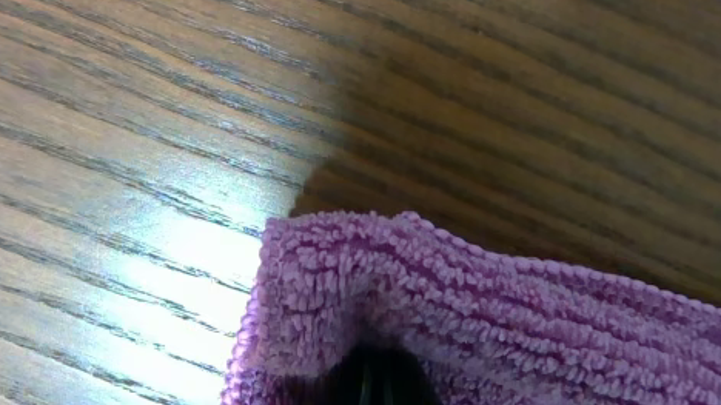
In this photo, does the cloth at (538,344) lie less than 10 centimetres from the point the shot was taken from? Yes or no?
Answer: yes
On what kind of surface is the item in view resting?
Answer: A wood-grained surface
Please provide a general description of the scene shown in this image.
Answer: A pinkish-purple cloth with a looped, towel-like texture occupies the lower right of the view, with a dark shape at the bottom edge. It rests on a brown surface with visible wood grain. Bright light reflects off the surface on the left, while the area behind the cloth is in shadow.
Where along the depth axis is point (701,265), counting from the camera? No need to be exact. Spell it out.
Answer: nine centimetres
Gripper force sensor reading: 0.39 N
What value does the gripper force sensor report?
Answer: The gripper force sensor reports 0.39 N.
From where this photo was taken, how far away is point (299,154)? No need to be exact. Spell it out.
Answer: nine centimetres
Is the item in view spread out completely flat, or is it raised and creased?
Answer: It is raised and creased rather than completely flat.
